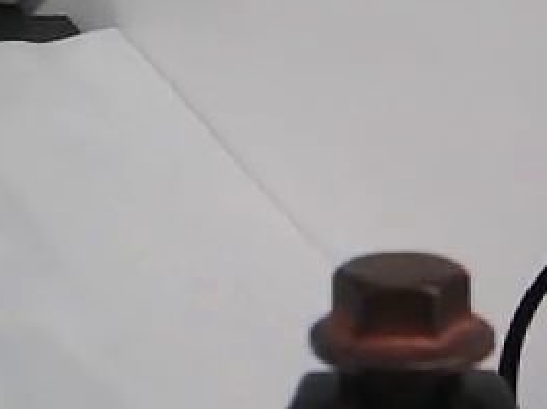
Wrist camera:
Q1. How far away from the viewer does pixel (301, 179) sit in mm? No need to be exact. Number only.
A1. 768

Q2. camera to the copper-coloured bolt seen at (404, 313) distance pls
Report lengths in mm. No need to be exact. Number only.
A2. 108

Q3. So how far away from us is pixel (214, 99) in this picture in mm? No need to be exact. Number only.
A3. 784

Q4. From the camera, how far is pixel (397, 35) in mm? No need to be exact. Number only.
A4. 712

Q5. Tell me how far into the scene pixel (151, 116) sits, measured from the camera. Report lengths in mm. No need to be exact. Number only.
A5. 743

